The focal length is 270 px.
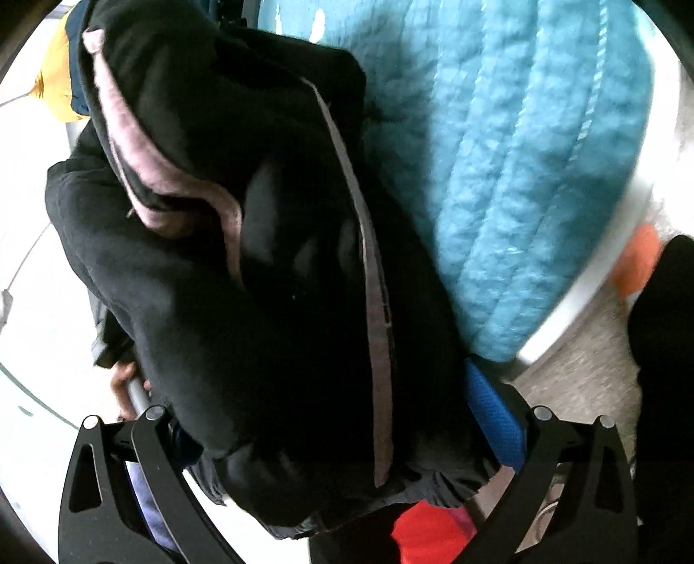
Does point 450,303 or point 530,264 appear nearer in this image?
point 530,264

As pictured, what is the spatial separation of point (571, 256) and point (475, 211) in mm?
39

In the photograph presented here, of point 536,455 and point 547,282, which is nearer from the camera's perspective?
point 536,455

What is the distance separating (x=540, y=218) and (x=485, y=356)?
0.234 ft

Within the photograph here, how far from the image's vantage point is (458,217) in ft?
0.311

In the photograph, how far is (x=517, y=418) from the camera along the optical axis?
0.069 metres

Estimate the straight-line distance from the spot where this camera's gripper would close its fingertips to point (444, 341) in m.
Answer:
0.047

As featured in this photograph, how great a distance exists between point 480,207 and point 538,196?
0.024 meters

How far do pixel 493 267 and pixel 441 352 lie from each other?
4.3cm

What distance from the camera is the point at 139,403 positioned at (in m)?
0.192

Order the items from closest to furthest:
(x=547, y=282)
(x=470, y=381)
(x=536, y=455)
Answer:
(x=536, y=455)
(x=547, y=282)
(x=470, y=381)

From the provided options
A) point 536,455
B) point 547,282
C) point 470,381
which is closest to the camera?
point 536,455

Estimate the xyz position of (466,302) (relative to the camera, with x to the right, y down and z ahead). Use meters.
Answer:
(0.052, 0.008, 0.107)

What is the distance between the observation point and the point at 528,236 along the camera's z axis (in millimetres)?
72

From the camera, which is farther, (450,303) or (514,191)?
(450,303)

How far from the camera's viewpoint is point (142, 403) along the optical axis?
0.193 meters

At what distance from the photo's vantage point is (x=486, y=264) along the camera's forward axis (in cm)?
9.2

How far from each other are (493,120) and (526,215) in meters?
0.033

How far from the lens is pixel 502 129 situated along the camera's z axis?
64 mm

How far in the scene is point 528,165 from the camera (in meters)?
0.061

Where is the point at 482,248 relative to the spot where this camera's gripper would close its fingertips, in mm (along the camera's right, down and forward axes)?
(50, -50, -38)

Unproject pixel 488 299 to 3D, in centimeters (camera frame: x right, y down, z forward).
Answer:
(5.7, 0.6, 9.7)

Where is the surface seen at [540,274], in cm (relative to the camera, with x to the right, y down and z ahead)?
(6.6, -0.3, 7.4)

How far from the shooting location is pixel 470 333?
4.40 inches
